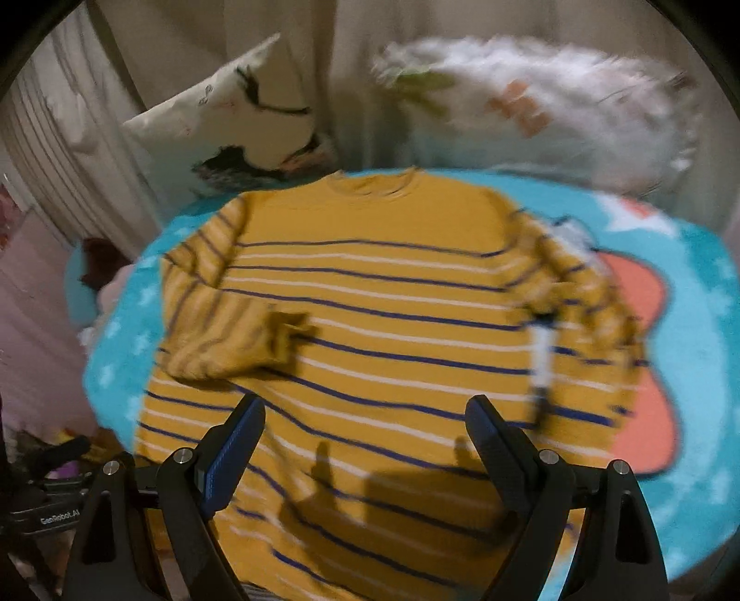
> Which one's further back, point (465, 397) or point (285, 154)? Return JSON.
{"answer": "point (285, 154)"}
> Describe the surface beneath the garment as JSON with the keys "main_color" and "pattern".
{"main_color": "light blue", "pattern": "stars and a large coral-colored shape"}
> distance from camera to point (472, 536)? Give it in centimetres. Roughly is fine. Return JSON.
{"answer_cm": 14}
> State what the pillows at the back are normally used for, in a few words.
Resting or supporting the head
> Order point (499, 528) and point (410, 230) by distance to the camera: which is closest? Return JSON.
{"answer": "point (499, 528)"}
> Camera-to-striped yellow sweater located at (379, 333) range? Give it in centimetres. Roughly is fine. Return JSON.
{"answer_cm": 24}
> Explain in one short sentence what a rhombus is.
A rhombus is a four-sided flat shape whose sides are all equal in length.
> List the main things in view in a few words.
Striped shirt, two pillows, curtain, patterned blue cloth, gripper fingers
